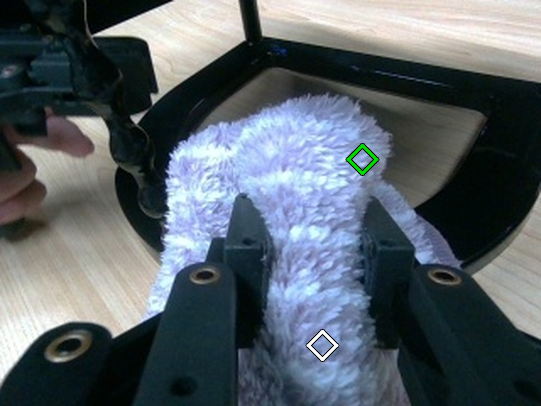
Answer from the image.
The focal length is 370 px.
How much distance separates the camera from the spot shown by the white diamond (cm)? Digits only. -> 7.5
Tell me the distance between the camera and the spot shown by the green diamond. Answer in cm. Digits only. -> 9.4
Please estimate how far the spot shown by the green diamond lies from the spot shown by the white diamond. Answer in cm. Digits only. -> 4.6
